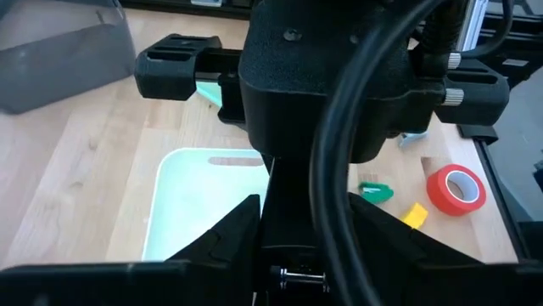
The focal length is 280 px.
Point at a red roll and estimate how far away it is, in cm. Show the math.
Location: (455, 173)
Edges: (431, 199), (480, 180)
Apparent span = sqrt((480 - 431)**2 + (199 - 180)**2) = 53 px
Physical span ~ 6.1 cm
Depth = focal length * physical span / apparent span = 280 * 6.1 / 53 = 32.2 cm
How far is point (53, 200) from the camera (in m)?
0.296
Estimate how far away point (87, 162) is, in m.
0.319
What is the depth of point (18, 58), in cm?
29.4
